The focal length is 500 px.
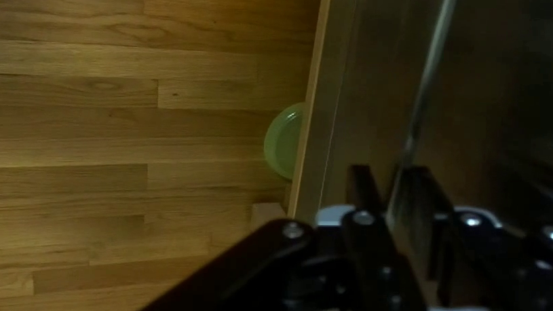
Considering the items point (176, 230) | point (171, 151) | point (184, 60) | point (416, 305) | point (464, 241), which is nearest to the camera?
point (416, 305)

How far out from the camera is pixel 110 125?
922 millimetres

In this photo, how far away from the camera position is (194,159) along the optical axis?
3.299 ft

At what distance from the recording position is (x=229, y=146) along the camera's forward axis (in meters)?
1.018

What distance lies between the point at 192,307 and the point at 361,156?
52.1cm

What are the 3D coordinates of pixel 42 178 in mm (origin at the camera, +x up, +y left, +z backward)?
(-41, 425, -924)

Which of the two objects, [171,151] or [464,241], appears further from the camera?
[171,151]

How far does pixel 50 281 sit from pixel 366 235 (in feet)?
3.413

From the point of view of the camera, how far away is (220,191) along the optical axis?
1054 mm

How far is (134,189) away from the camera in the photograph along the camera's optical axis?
0.990 meters

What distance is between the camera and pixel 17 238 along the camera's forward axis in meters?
0.956

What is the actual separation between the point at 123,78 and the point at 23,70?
6.17 inches

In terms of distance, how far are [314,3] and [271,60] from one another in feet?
0.449

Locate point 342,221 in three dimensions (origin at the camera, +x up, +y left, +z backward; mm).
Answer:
(-17, -17, -128)

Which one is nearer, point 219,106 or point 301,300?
point 301,300

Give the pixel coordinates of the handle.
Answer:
(440,36)

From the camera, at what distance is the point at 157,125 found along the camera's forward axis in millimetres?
951

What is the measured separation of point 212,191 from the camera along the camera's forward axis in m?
1.048
